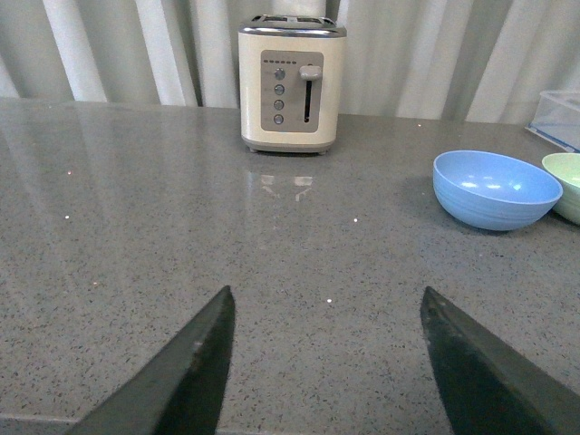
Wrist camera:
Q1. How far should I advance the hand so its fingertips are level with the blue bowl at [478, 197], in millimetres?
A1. 248

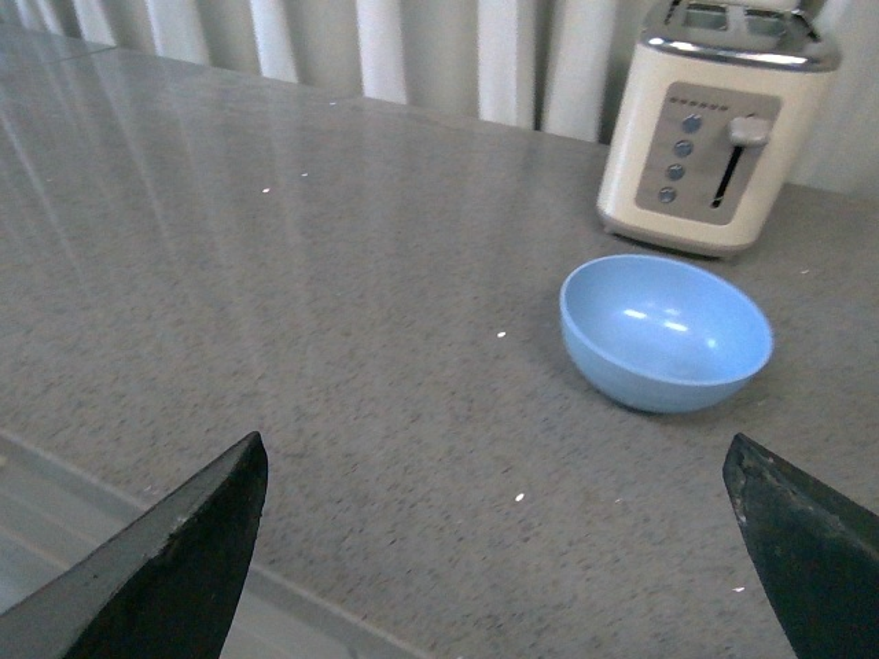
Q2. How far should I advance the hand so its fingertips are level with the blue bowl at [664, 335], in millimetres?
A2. 277

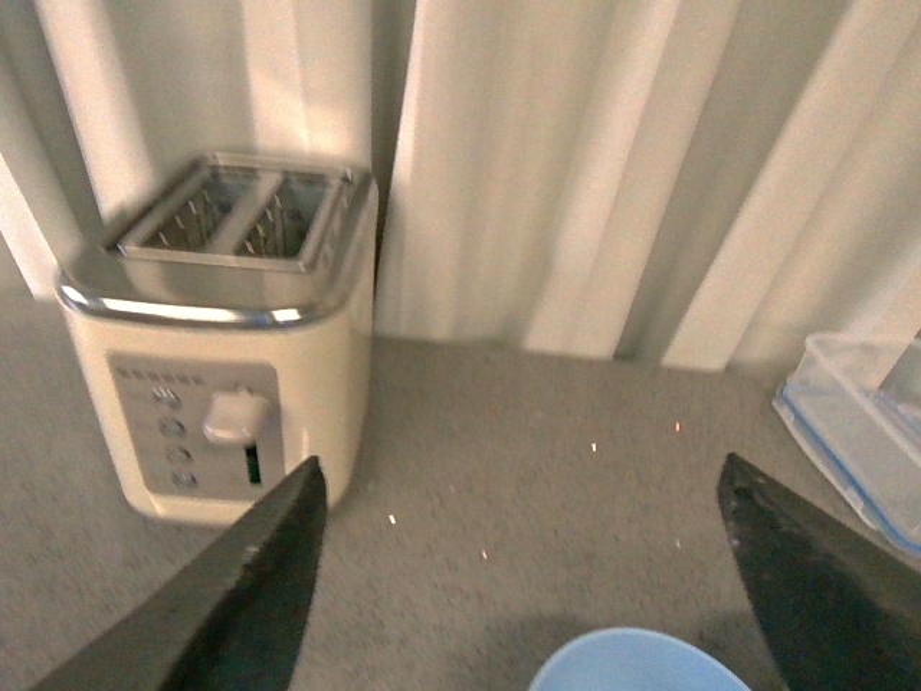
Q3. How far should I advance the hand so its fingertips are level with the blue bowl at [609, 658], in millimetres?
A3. 96

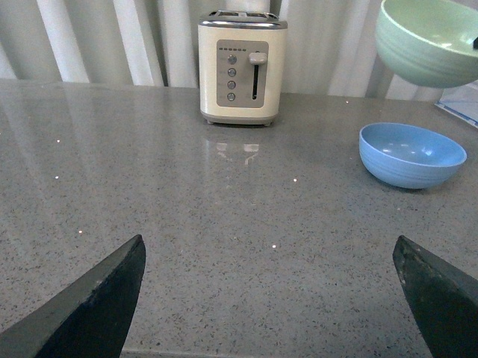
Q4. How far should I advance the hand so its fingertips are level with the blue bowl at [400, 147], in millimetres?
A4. 346

